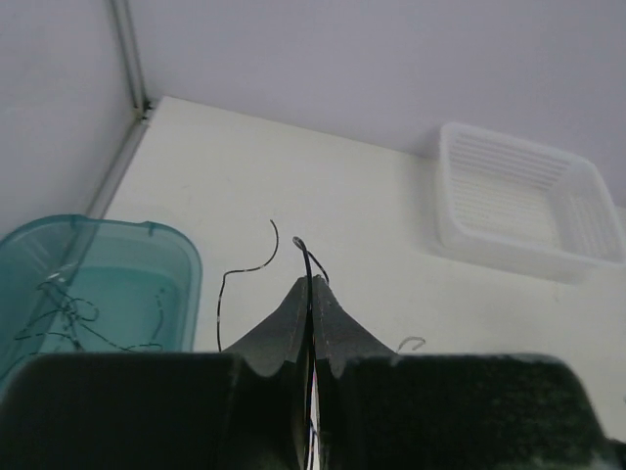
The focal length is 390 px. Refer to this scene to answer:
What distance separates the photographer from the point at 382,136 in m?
0.805

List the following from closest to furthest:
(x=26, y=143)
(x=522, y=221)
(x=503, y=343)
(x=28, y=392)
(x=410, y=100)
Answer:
(x=28, y=392) → (x=26, y=143) → (x=503, y=343) → (x=410, y=100) → (x=522, y=221)

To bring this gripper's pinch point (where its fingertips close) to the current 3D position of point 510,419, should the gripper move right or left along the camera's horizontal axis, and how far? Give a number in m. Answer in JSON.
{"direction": "right", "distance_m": 0.018}

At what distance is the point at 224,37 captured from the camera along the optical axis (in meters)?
0.657

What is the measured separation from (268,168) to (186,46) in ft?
0.856

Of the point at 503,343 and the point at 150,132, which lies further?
the point at 150,132

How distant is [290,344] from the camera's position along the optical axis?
0.083 meters

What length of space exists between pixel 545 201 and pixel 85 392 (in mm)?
992

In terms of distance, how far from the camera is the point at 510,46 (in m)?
0.598

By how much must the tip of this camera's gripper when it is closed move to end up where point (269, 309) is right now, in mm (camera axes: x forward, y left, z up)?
(443, 50, -82)

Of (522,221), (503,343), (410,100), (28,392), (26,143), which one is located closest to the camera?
(28,392)

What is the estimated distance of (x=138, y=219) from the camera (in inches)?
24.97

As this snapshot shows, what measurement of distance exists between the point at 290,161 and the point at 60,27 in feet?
1.337

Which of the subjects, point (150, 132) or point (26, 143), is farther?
point (150, 132)

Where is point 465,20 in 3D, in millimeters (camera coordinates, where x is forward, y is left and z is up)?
(574, -254, 350)

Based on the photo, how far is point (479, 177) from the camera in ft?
2.718

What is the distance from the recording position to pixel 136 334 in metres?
0.537

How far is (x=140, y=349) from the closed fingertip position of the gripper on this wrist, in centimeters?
45.5

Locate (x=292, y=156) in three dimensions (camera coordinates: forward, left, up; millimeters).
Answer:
(766, 20, 181)

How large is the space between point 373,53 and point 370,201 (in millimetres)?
263

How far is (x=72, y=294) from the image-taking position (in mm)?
550

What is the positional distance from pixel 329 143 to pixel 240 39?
0.262 meters

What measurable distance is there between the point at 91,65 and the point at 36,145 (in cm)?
17.7

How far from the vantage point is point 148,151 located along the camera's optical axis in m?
0.706

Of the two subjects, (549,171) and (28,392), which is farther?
(549,171)

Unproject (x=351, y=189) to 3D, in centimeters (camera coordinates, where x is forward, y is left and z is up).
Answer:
(75.0, -9.7, 11.2)

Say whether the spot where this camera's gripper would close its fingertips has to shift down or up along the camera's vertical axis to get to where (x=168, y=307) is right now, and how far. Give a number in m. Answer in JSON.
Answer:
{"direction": "down", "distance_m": 0.074}
